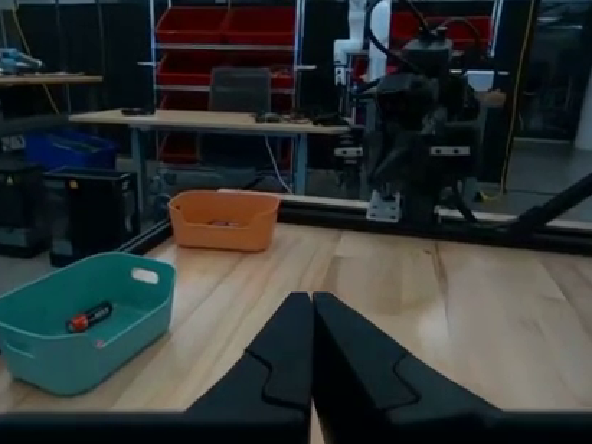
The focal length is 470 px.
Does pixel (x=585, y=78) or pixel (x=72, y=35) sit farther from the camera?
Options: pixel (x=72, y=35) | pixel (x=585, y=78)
pixel (x=585, y=78)
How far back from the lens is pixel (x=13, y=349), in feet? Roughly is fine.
1 ft
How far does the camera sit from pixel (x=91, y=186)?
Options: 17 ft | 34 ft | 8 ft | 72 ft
8 ft
